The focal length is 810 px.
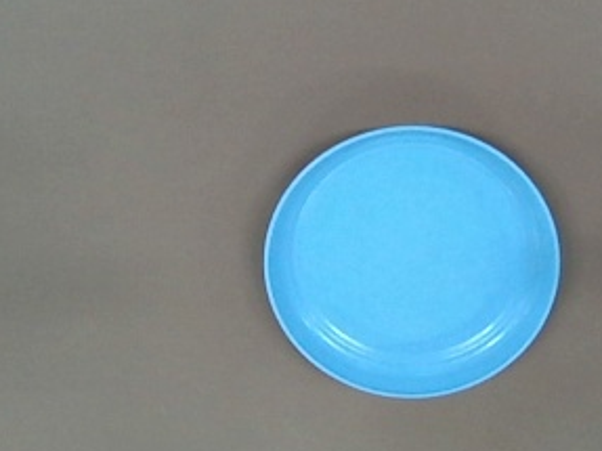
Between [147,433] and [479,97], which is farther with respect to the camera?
[147,433]

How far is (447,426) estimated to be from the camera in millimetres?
603

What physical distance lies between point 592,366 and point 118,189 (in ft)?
1.17

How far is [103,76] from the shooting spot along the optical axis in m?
0.55

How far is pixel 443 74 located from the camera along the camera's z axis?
517mm

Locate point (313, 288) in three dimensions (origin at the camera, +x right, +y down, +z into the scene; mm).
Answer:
(10, 43, 569)

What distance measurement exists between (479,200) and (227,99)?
7.07 inches

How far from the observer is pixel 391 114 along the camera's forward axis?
53.0 centimetres

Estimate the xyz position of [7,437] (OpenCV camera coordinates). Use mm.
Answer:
(-223, 162, 651)

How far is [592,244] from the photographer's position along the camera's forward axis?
1.779ft

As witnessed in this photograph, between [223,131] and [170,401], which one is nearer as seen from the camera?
[223,131]

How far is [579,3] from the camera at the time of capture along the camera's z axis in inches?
19.31

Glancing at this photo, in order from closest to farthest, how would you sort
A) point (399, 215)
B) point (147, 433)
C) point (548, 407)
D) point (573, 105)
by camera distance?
point (573, 105), point (399, 215), point (548, 407), point (147, 433)

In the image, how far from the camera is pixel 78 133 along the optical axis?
562 mm

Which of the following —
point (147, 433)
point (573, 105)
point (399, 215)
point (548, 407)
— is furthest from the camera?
point (147, 433)

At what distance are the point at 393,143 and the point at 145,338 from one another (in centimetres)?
23.3

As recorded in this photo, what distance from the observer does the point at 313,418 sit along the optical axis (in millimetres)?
614

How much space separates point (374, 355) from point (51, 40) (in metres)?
0.30

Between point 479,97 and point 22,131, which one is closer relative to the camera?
point 479,97

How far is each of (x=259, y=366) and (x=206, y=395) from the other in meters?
0.05

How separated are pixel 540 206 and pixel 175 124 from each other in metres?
0.25

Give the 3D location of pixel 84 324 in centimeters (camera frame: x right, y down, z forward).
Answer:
(-15.5, 7.1, 61.0)

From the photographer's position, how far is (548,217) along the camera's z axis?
52.2cm
